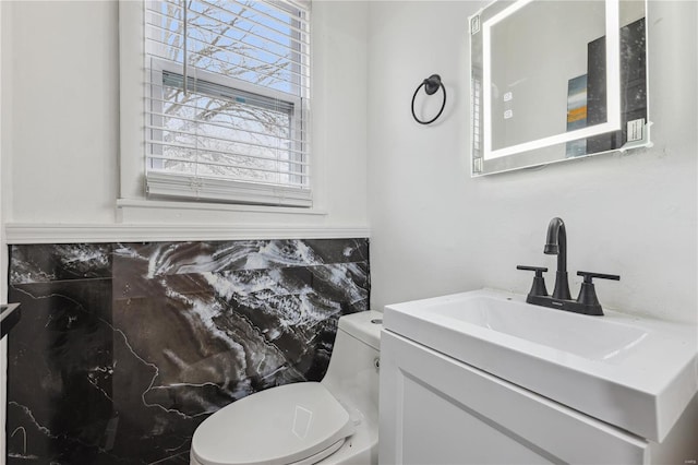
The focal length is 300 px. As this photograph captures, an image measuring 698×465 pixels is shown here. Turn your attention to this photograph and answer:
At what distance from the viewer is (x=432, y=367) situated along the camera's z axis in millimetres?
611

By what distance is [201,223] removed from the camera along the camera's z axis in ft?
3.70

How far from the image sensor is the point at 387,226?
142cm

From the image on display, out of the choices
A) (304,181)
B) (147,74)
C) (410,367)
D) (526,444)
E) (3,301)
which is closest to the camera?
(526,444)

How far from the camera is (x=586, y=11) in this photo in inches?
30.4

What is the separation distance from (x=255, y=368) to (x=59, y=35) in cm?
130

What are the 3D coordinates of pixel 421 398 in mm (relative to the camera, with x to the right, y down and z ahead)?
(154, 354, 643)

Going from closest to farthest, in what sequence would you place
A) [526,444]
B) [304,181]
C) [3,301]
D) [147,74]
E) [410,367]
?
[526,444], [410,367], [3,301], [147,74], [304,181]

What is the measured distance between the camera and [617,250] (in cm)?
73

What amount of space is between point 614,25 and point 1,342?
1763mm

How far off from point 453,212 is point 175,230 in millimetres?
1007

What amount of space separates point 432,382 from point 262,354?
0.83m

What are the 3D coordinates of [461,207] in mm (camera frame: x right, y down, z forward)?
(408, -89, 1090)

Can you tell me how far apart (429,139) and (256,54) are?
2.69 feet

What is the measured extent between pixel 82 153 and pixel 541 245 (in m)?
1.45

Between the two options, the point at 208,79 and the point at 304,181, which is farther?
the point at 304,181

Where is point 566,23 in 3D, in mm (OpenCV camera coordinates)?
(587, -563, 813)

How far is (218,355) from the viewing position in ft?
3.75

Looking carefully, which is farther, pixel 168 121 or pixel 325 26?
pixel 325 26

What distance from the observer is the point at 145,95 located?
106 centimetres

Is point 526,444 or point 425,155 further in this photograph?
point 425,155

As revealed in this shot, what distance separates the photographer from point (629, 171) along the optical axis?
71cm

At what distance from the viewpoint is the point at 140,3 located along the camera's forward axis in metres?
1.04
